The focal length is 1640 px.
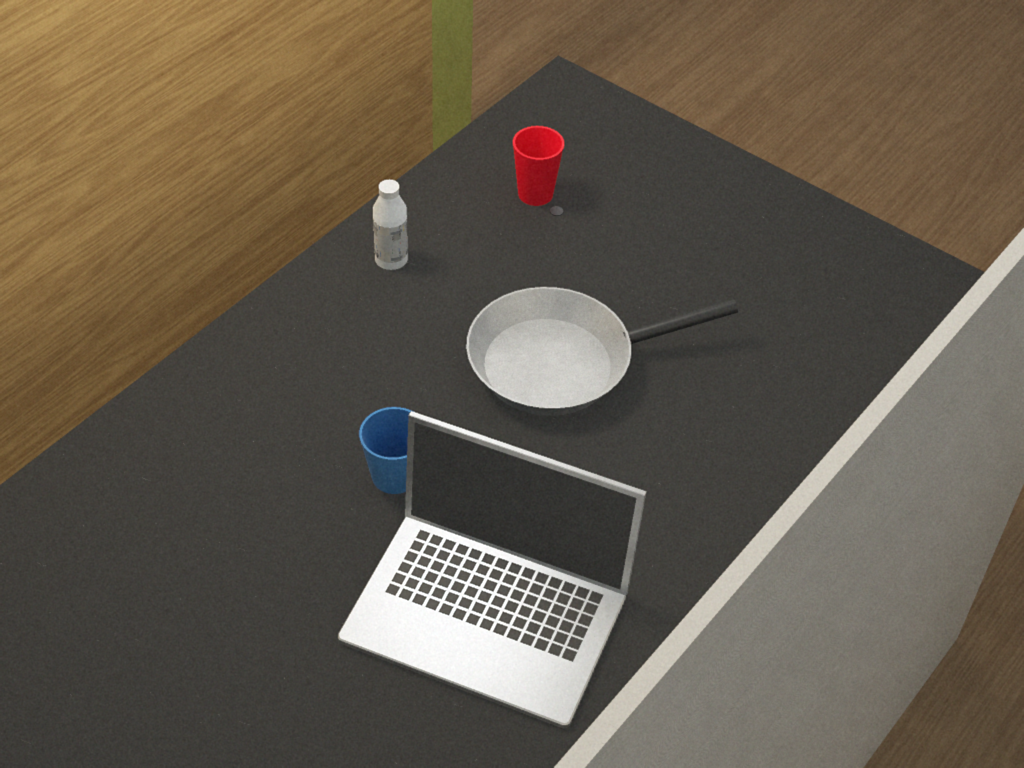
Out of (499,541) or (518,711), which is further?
(499,541)

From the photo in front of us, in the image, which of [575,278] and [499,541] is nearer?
[499,541]

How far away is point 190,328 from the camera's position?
2965mm

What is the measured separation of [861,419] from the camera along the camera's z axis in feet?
5.389

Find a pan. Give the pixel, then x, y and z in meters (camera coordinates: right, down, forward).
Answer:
[560, 347], at (0.072, -0.054, 2.443)

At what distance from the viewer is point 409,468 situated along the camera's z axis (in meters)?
2.149

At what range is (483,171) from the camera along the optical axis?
270.5cm

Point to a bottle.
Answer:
(390, 227)

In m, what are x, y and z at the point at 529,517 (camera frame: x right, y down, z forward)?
(0.023, 0.172, 2.118)

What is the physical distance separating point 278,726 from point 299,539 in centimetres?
28.3

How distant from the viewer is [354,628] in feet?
6.878

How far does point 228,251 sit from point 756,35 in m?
2.039

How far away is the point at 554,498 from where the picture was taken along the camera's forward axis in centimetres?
207.6

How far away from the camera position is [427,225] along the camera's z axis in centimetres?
261.5

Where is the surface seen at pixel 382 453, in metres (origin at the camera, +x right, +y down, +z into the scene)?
(-0.180, 0.097, 2.281)

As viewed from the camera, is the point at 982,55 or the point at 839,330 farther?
the point at 982,55

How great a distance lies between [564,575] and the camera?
7.090 feet

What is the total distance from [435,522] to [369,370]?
31.1 centimetres

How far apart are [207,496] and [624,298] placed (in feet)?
2.332
